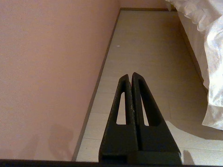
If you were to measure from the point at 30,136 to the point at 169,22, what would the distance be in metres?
2.029

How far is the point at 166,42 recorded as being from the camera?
161.0cm

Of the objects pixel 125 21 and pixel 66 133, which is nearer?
pixel 66 133

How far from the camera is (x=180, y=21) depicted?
1921 millimetres

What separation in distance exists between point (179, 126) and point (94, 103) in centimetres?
58.5

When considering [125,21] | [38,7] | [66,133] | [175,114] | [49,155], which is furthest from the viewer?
[125,21]

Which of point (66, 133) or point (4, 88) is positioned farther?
point (66, 133)

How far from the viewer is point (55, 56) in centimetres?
55.5

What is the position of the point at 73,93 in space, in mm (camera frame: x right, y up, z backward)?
(-186, -50, -753)

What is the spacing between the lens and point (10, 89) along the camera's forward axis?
36.4 centimetres

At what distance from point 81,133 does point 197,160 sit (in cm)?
65.3

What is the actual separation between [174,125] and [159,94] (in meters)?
0.260

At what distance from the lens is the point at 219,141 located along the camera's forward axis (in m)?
0.835

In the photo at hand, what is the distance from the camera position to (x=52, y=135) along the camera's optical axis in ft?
1.887

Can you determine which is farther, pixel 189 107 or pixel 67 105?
pixel 189 107

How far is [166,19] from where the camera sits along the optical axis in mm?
2016

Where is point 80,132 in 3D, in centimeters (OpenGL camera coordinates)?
(-17.8, -28.5, -87.3)

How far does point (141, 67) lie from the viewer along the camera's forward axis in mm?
1347

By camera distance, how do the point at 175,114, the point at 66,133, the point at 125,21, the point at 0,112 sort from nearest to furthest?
1. the point at 0,112
2. the point at 66,133
3. the point at 175,114
4. the point at 125,21

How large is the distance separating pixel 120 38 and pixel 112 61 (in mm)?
426

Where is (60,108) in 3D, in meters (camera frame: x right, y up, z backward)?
(-0.208, -0.102, -0.625)

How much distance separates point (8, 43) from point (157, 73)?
111.2 centimetres

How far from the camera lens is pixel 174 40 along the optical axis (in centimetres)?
163.2
